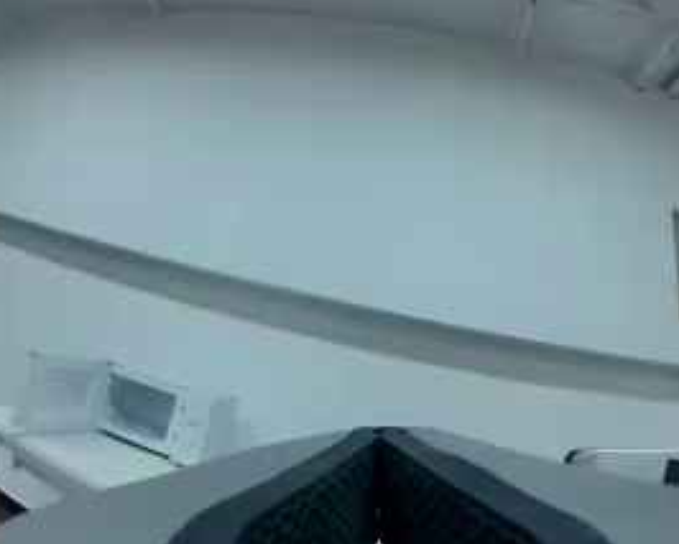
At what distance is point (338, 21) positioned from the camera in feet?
6.720

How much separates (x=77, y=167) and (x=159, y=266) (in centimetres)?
79.3

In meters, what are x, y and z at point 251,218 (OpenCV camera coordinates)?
(-0.398, -0.238, 1.709)

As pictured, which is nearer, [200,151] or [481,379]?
[481,379]

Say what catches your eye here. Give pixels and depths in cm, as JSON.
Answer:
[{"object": "microwave", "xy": [134, 407], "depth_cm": 151.6}]

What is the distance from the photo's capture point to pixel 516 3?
163.2 cm

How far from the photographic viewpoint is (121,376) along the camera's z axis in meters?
1.342

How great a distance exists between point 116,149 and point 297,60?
44.22 inches

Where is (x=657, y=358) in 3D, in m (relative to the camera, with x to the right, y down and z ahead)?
(1.361, 0.405, 1.347)

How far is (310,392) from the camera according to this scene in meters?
1.609

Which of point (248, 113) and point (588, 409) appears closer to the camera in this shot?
point (588, 409)

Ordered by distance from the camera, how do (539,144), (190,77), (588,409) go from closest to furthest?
(588,409)
(539,144)
(190,77)

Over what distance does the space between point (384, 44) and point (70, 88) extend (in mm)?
2062

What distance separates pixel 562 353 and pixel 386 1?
2.072m

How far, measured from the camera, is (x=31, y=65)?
228.6 cm

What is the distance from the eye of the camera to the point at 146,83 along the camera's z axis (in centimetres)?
205.3

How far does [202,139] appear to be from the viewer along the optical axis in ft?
6.144

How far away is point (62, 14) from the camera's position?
7.934 ft
